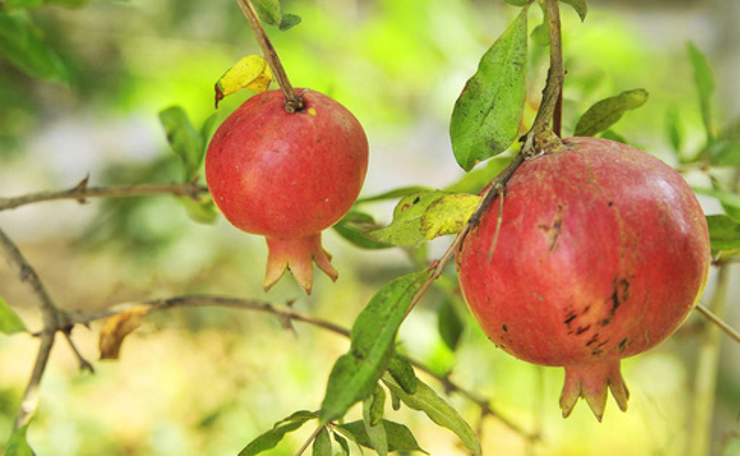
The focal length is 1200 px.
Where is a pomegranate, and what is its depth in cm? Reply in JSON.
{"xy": [587, 263], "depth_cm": 34.5}
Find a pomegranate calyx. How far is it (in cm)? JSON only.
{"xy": [297, 260], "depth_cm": 42.7}
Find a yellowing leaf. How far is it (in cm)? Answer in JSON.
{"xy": [449, 215], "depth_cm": 37.2}
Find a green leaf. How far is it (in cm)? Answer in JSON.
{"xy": [493, 99], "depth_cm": 39.1}
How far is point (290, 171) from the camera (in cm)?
38.8
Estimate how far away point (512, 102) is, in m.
0.389
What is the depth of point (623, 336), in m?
0.355
